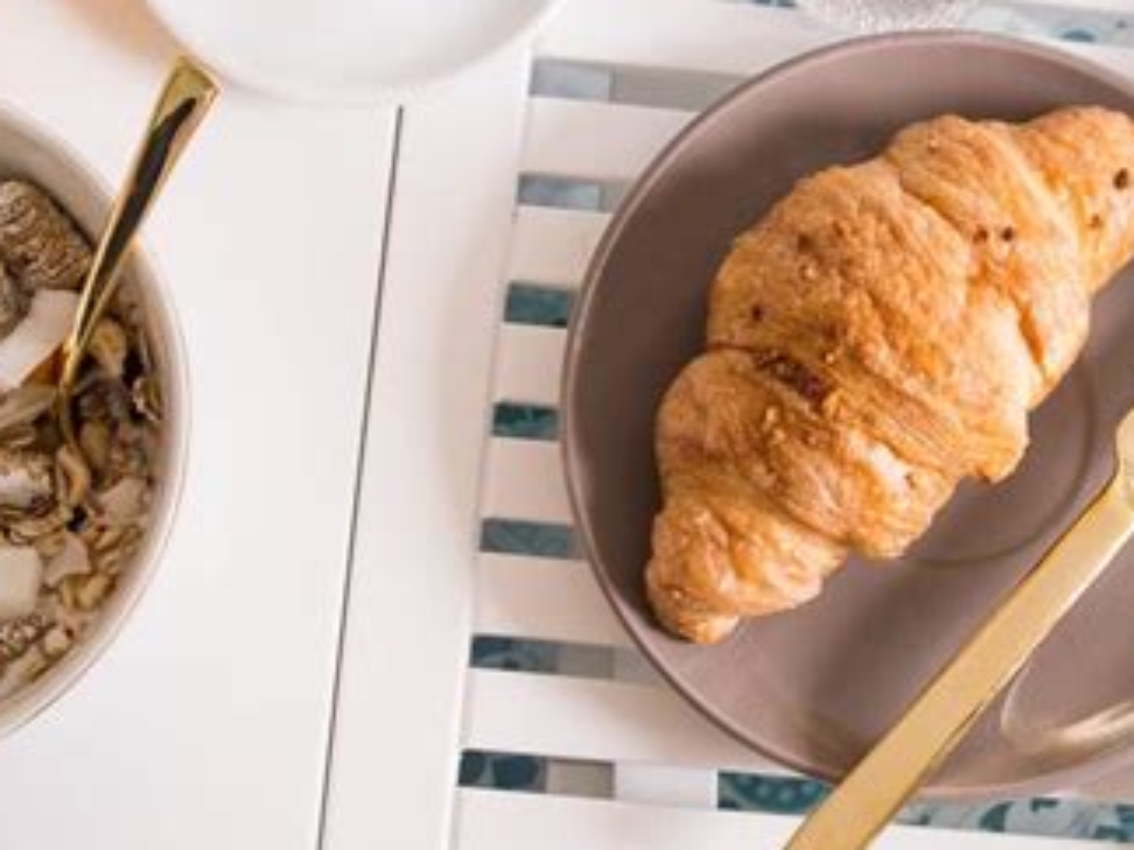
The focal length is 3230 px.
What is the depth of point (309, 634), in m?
0.754
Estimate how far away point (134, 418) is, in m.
0.732
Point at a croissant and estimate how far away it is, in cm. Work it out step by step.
Position in the image: (883, 351)
Edges: (652, 603), (1107, 113)
Apparent span = √((1107 - 652)² + (603 - 113)²) = 669 px
Physical span ≈ 15.0 cm
Depth = focal length · physical span / apparent span = 3230 · 15.0 / 669 = 72.4 cm
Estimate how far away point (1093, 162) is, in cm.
73.8
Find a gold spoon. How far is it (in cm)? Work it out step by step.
Position in the image: (131, 215)
Edges: (57, 425), (194, 61)
Apparent span = √((194 - 57)² + (425 - 61)²) = 389 px
Physical span ≈ 8.7 cm
Depth = focal length · physical span / apparent span = 3230 · 8.7 / 389 = 72.2 cm
